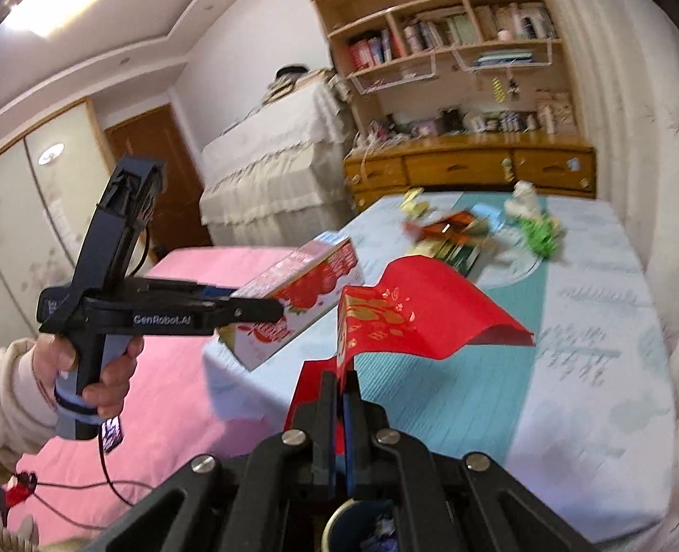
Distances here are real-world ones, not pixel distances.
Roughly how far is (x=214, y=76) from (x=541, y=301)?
3148mm

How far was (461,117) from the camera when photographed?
1.328 meters

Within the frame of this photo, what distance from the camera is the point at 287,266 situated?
0.243m

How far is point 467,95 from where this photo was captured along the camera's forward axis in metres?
1.261

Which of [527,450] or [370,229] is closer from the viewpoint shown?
[527,450]

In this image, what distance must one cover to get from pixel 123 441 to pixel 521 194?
1.022m

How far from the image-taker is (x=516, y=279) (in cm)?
36.4

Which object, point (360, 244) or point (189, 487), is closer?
point (189, 487)

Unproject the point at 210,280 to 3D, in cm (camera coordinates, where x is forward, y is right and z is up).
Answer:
(109.6, -52.2, -1.1)

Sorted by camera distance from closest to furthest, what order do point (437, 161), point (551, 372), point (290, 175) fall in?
point (551, 372), point (437, 161), point (290, 175)

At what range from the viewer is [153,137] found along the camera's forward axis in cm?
265.7

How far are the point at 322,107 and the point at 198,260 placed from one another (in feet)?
3.522

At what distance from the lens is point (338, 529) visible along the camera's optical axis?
0.476 metres

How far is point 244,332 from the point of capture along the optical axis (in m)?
0.212

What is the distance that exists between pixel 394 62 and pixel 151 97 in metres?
3.090

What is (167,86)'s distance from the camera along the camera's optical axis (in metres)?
2.560

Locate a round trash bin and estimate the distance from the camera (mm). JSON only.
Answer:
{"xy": [365, 541], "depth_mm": 541}

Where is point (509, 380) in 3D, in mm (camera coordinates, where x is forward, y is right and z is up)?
(241, 171, -100)
